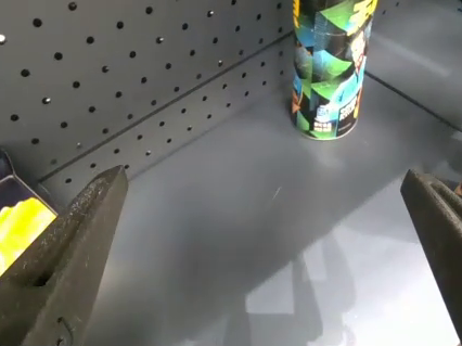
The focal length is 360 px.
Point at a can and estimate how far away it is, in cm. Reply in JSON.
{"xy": [331, 21], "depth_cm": 25.4}
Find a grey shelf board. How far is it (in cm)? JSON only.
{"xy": [269, 286], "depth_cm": 28.4}
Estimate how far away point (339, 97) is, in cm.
31.3
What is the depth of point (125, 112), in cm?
30.6
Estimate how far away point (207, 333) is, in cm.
26.9
